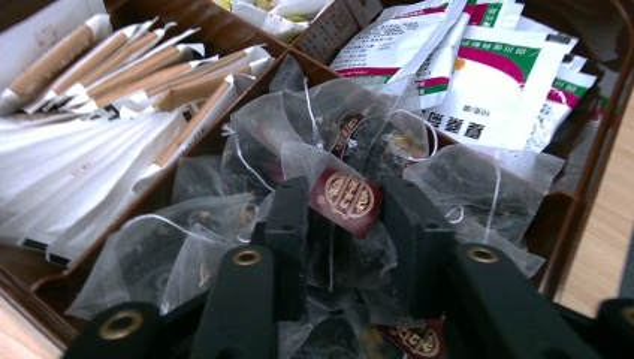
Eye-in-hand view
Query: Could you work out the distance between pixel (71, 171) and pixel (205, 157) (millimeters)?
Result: 48
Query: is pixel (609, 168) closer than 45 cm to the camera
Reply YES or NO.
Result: YES
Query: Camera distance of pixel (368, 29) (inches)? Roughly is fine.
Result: 8
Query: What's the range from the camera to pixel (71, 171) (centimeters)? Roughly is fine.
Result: 12
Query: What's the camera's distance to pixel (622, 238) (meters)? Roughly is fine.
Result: 0.17
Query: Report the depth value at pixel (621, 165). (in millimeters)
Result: 190
